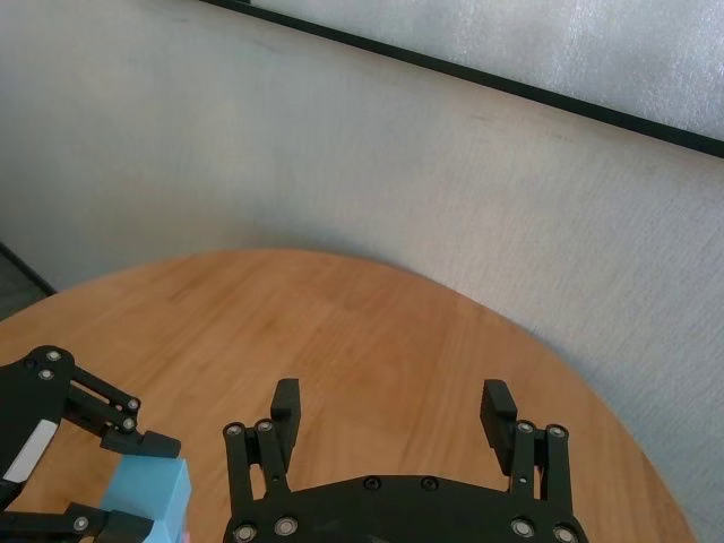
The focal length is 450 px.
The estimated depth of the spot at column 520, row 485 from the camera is 12.1 cm.
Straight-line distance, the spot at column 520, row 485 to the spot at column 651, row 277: 38.6 cm.
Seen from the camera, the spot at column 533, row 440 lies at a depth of 13.6 cm.
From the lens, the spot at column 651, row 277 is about 42.3 cm away.
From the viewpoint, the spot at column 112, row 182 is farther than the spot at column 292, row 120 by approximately 35.4 cm.
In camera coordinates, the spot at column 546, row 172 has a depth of 44.3 cm.
